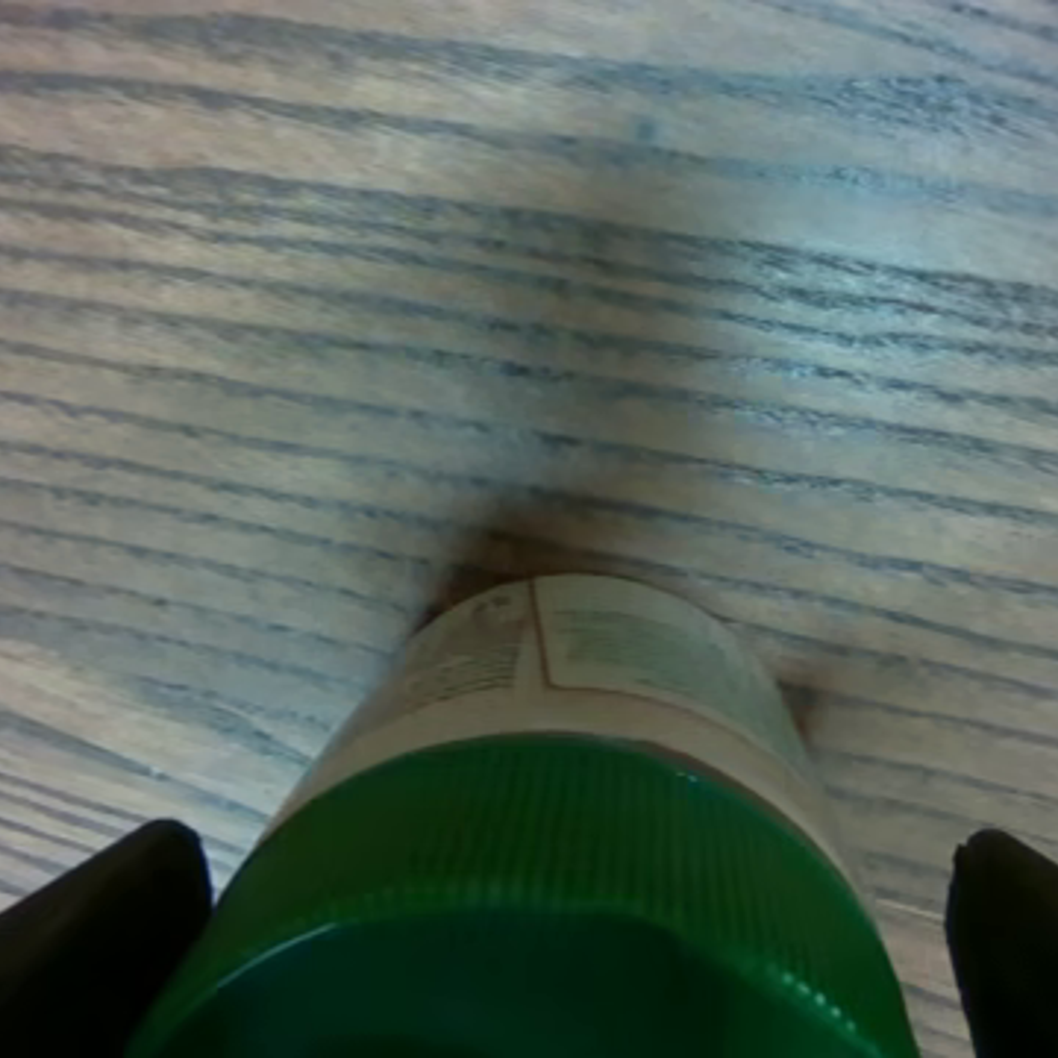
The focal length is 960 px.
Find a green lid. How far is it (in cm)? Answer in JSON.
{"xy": [530, 894], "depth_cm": 6.4}
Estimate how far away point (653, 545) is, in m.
0.14
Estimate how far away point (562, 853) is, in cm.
6.7
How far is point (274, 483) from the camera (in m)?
0.14
